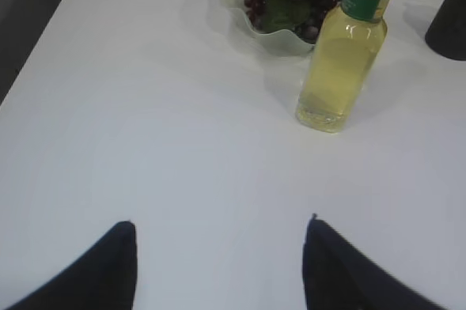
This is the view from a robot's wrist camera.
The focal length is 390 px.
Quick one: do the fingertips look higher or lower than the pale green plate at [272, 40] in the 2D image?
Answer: Lower.
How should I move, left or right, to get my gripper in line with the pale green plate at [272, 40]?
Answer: Right.
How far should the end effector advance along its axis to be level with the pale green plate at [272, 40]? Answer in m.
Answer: 0.442 metres.
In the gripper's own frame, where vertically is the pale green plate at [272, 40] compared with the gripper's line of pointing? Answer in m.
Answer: Up 0.014 metres.
